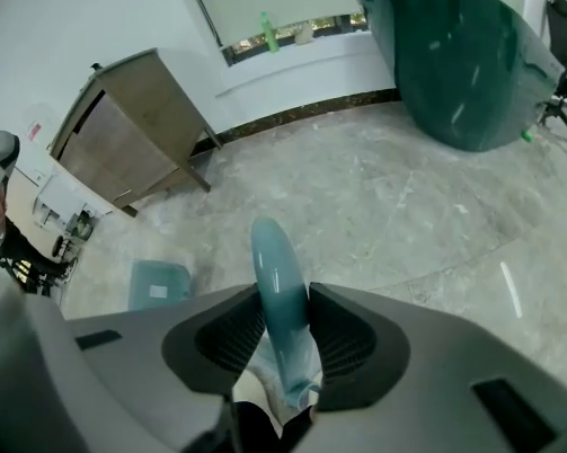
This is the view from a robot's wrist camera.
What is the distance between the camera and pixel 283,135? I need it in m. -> approx. 0.940 m
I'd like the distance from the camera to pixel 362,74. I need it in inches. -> approx. 27.3 in
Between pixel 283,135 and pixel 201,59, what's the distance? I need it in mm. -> approx. 653 mm
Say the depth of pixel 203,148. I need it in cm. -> approx. 114.3 cm
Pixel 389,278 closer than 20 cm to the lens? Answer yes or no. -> no
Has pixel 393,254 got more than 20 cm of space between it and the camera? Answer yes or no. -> yes
